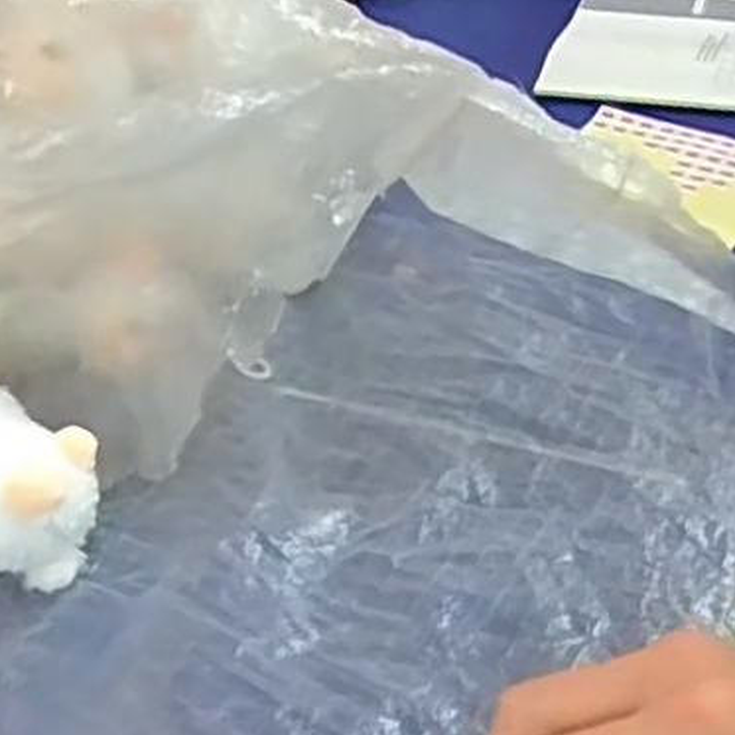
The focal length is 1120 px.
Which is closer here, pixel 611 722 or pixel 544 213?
pixel 611 722

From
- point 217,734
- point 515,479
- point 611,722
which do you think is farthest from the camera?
point 515,479

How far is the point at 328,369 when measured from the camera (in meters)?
0.507

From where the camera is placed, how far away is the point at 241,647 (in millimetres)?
397

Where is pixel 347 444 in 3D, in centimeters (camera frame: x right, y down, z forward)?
(-0.7, 3.2, 46.7)

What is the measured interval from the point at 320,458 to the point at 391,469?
1.30 inches

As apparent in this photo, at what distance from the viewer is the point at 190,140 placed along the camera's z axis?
39.2cm

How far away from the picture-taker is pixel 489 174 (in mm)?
396

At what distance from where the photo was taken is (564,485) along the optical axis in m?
0.431

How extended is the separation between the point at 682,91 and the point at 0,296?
14.70 inches

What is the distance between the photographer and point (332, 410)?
48.7 cm

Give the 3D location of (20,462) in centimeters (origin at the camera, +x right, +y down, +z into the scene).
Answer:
(-12.0, 3.4, 40.7)

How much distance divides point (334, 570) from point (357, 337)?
0.125 meters

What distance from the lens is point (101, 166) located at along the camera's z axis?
397mm

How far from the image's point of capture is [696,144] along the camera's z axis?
1.940 ft

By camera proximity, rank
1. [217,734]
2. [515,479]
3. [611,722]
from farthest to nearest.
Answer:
[515,479], [217,734], [611,722]

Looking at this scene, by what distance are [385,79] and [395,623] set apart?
0.192 meters

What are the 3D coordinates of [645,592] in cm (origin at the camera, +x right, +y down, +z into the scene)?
(9.8, 7.9, 38.3)

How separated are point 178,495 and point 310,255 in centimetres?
11.7

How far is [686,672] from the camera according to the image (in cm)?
24.6

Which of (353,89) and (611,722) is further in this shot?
(353,89)

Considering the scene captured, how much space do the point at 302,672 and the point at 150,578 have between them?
0.081 meters

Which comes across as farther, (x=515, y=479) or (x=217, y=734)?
(x=515, y=479)
